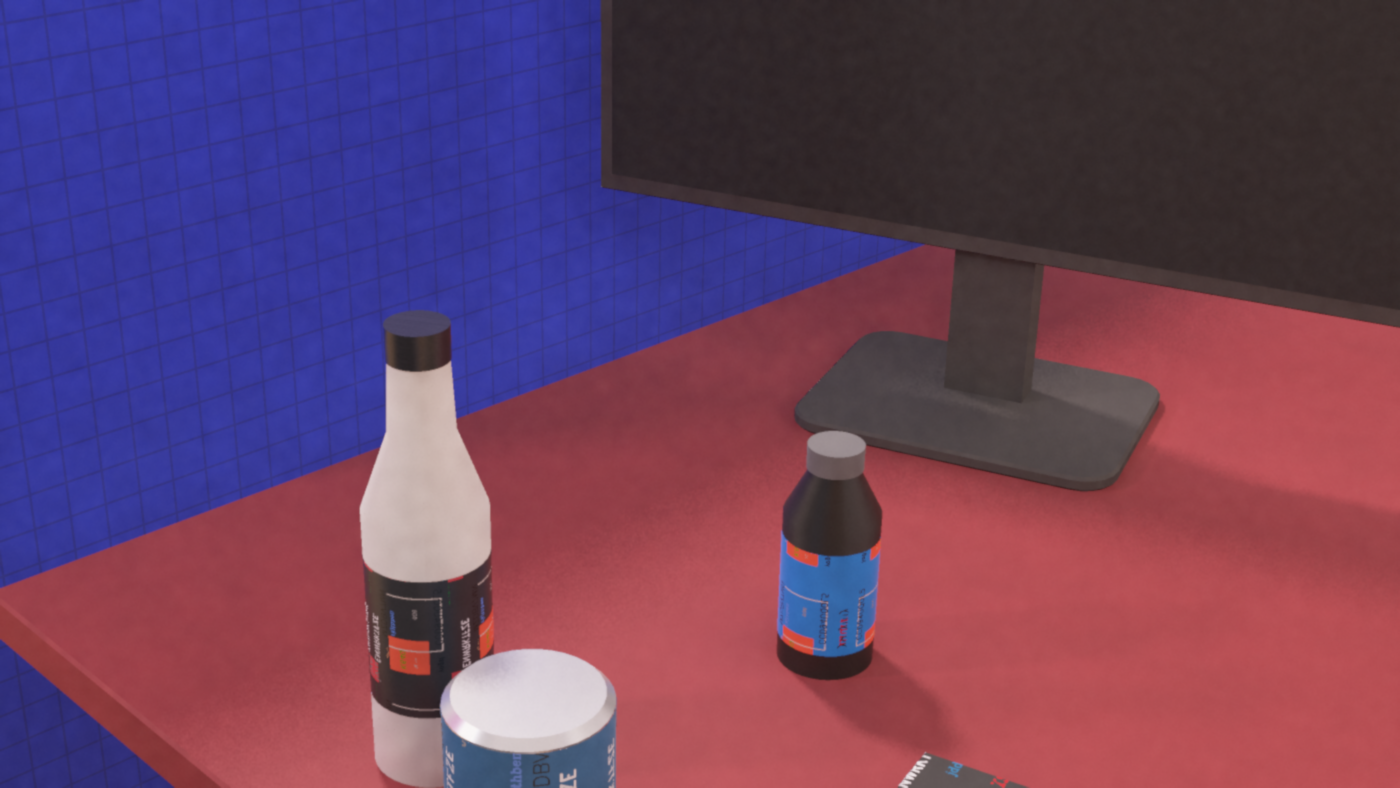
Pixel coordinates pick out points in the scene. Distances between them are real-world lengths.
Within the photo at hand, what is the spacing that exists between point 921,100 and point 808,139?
0.085 metres

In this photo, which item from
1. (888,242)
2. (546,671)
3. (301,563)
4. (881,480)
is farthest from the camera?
(888,242)

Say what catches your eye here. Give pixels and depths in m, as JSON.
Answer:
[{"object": "monitor", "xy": [1027, 179], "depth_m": 1.245}]

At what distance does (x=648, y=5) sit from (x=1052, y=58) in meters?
0.278

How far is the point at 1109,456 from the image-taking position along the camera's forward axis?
1250 millimetres

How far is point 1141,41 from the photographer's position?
1.180m

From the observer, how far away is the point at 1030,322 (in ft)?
4.252

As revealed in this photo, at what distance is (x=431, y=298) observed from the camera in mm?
1388

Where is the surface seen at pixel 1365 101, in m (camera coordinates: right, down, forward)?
(0.390, -0.171, 1.139)

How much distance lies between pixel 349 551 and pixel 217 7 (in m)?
0.344

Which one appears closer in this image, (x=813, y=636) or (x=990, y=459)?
(x=813, y=636)

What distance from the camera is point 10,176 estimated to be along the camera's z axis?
3.707 feet

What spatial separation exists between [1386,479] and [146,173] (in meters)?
0.806

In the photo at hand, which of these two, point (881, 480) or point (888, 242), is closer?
point (881, 480)

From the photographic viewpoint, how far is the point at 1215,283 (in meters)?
1.220

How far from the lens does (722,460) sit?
1.256 m

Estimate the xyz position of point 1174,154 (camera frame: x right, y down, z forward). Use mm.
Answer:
(292, -148, 1199)

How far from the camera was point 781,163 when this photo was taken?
131.4 centimetres
